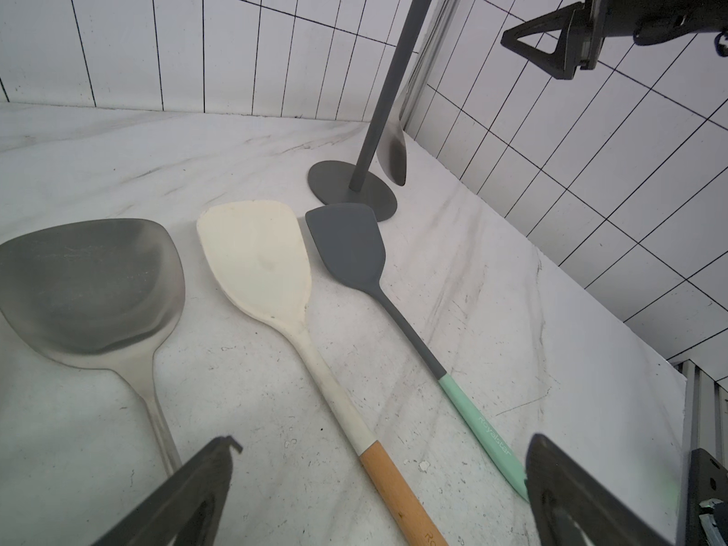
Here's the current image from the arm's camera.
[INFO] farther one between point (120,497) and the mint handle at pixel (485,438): the mint handle at pixel (485,438)
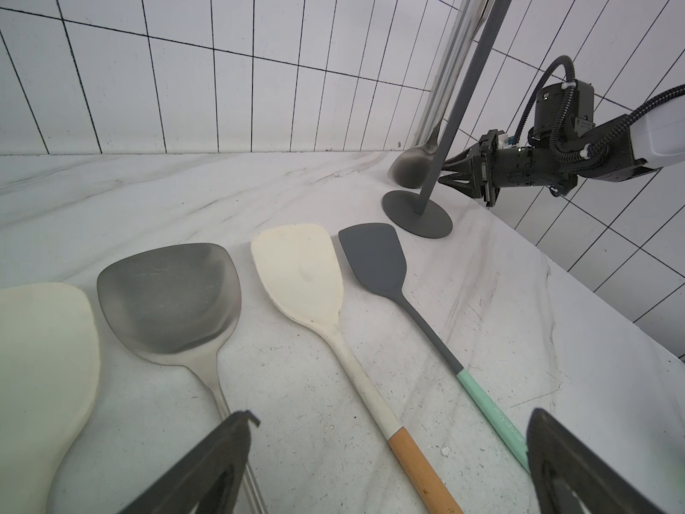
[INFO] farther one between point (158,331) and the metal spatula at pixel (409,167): the metal spatula at pixel (409,167)
